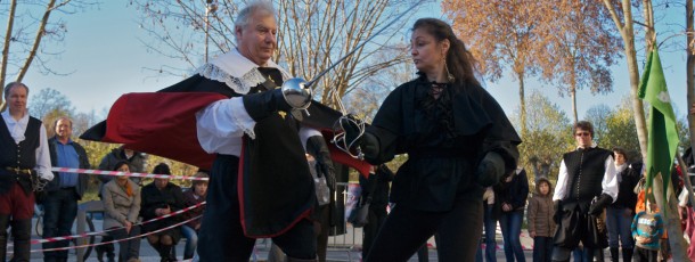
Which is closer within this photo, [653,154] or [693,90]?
[653,154]

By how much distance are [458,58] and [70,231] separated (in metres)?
6.31

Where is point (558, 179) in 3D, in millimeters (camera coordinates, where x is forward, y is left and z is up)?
(9992, -2343, -537)

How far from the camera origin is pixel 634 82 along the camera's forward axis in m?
8.78

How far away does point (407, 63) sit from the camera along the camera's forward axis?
53.3ft

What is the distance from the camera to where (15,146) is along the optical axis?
8.17m

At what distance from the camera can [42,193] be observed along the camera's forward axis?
8727mm

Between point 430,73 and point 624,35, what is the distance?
4.58m

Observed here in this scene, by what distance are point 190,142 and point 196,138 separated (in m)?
0.08

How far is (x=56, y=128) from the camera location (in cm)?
1028

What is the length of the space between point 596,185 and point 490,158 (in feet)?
19.1

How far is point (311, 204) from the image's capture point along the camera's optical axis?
4.43 metres

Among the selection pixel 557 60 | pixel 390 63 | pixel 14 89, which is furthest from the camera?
pixel 557 60

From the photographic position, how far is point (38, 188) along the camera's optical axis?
843 cm

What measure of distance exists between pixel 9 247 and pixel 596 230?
7.49 metres

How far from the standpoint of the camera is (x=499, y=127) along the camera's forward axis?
181 inches

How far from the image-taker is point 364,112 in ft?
93.7

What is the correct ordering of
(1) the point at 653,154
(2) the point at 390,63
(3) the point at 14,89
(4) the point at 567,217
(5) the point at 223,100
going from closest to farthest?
(5) the point at 223,100, (1) the point at 653,154, (3) the point at 14,89, (4) the point at 567,217, (2) the point at 390,63

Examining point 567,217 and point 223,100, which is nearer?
point 223,100

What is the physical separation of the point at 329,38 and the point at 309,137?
1011cm

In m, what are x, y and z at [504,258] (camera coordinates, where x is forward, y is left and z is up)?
(15.51, -2.70, -2.19)

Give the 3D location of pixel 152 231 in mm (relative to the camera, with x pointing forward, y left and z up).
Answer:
(10727, 2325, -1200)

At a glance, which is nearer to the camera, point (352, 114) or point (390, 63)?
point (352, 114)
